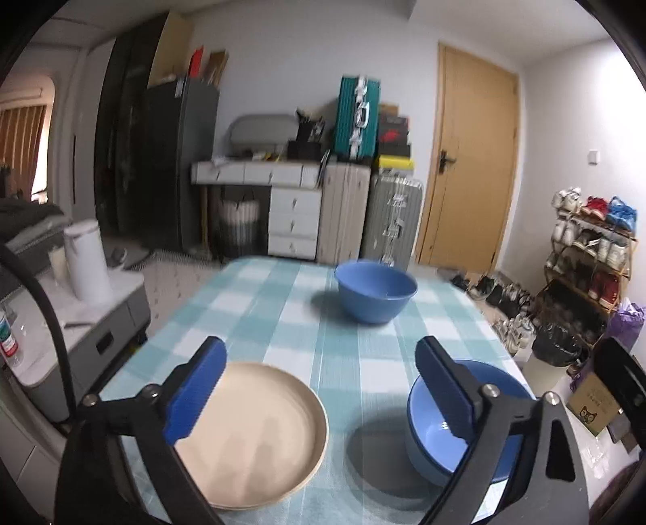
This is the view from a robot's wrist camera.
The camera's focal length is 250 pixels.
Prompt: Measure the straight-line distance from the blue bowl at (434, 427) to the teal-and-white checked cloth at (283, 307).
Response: That's roughly 35.8 cm.

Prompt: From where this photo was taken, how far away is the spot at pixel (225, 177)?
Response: Around 154.1 cm.

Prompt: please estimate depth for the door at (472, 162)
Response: Its depth is about 174.1 cm.

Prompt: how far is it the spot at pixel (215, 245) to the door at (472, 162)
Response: About 231.1 cm apart.

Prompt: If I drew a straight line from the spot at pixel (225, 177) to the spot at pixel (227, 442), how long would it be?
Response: Straight line: 165.9 cm.

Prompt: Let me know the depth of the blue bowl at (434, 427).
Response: The camera is 23.4 cm from the blue bowl at (434, 427).

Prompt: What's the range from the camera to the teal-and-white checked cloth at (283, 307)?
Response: 49.7 cm from the camera.

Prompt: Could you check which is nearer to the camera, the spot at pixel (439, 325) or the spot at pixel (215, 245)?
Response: It looks like the spot at pixel (439, 325) is nearer.

